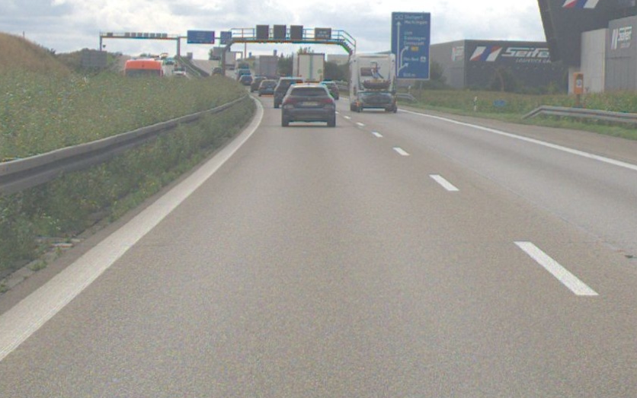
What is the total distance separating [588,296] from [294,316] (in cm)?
271

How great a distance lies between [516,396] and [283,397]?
1152mm

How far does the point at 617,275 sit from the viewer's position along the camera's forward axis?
20.7 m

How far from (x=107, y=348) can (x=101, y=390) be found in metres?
2.05

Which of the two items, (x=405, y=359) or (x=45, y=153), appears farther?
(x=45, y=153)

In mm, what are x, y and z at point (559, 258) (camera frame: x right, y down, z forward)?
(2102, 515, 22762)

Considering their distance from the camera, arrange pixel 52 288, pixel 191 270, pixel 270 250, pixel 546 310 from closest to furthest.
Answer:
pixel 546 310, pixel 52 288, pixel 191 270, pixel 270 250

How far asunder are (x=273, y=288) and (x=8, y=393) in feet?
21.2

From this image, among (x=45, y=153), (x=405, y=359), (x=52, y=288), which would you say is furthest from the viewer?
(x=45, y=153)

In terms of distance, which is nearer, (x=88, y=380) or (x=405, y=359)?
(x=88, y=380)

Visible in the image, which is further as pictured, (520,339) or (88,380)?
(520,339)

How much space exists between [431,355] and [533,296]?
4.05m

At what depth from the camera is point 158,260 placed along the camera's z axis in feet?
72.6

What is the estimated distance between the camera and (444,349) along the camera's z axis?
595 inches

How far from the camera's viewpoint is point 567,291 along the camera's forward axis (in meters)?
19.2

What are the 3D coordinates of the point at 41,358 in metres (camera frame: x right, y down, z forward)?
(-1.53, 0.87, 14.50)

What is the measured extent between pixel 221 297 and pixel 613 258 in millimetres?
5311

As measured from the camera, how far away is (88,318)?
55.6 feet

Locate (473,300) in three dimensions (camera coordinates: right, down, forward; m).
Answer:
(1.10, 0.72, 18.48)

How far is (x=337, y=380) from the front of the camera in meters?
13.5

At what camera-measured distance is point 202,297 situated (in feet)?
61.0

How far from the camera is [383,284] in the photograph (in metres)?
19.7

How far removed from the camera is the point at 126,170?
101ft
